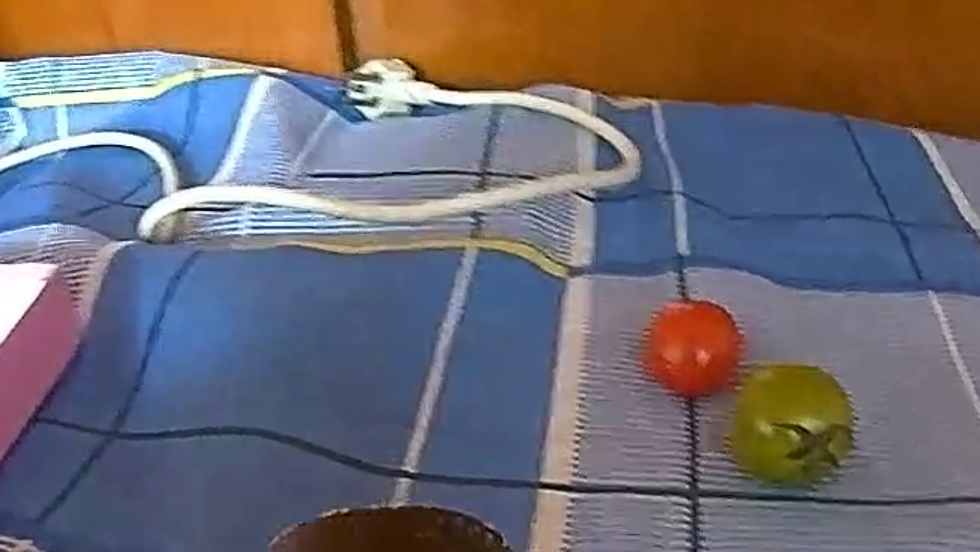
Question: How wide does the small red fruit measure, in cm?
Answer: roughly 3.0 cm

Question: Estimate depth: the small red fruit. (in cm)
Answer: It's about 25.8 cm away.

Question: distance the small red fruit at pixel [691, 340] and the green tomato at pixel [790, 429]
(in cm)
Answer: It comes to 5.0 cm.

